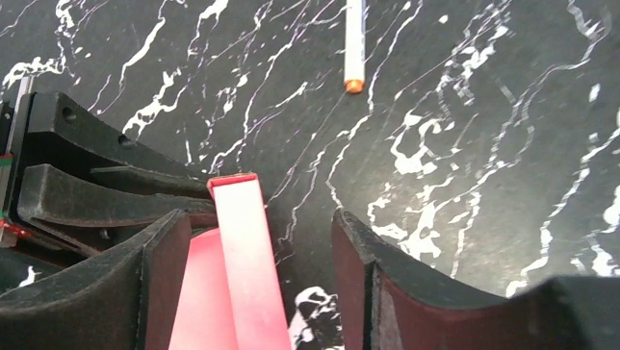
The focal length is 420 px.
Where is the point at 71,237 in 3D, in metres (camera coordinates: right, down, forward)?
(-0.108, 0.029, 0.182)

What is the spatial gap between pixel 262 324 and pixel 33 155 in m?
0.125

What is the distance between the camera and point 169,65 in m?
0.321

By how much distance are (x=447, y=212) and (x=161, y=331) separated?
0.202m

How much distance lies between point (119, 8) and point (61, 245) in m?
0.236

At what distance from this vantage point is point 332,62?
29.8 centimetres

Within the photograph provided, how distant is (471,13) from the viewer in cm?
28.6

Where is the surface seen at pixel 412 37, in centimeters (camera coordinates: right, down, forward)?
(7.0, -9.4, 29.1)

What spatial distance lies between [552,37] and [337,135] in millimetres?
149

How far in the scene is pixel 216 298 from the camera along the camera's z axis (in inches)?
10.80

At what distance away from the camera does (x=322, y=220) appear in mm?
281

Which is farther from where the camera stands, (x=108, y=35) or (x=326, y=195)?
(x=108, y=35)

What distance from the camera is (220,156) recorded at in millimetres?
301

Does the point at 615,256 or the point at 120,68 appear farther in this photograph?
the point at 120,68

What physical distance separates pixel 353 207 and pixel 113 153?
0.153 meters

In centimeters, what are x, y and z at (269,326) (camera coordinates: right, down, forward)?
(-1.9, 6.9, 18.9)

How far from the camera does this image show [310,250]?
0.279 m

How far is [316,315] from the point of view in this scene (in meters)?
0.272

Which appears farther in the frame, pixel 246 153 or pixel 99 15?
pixel 99 15

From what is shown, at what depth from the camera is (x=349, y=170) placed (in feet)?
0.929

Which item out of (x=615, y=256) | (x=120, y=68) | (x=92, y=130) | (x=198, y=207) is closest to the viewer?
(x=92, y=130)

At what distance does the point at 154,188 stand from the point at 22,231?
68 millimetres

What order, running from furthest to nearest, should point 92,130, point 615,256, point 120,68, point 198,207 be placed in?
point 120,68 → point 615,256 → point 198,207 → point 92,130
